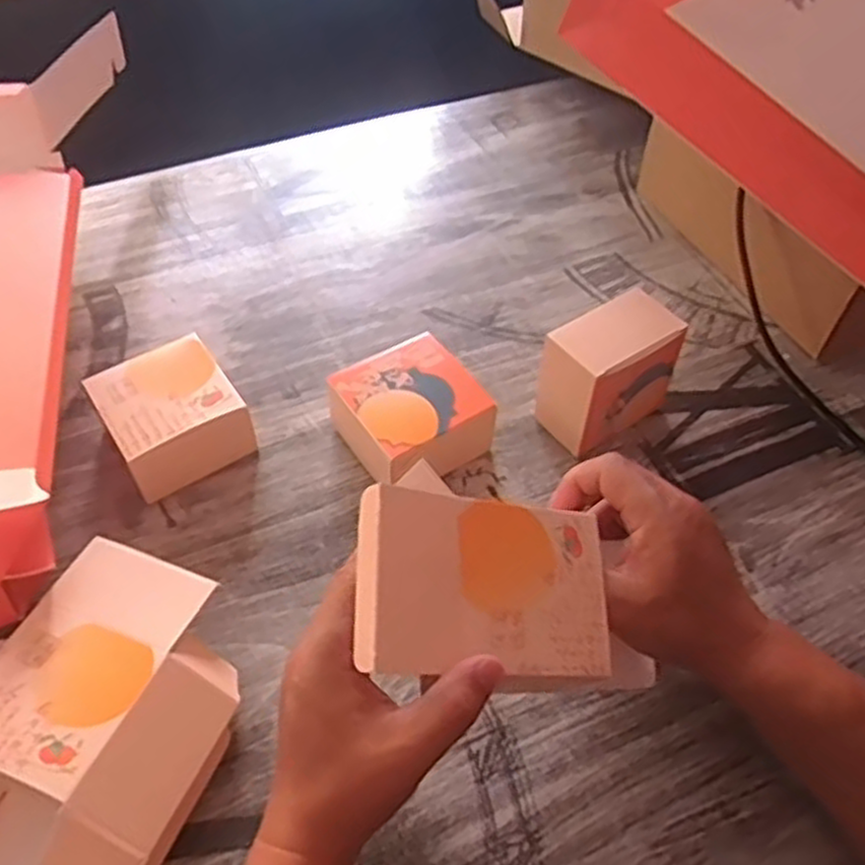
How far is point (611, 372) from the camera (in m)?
0.536
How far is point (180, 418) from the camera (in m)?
0.531
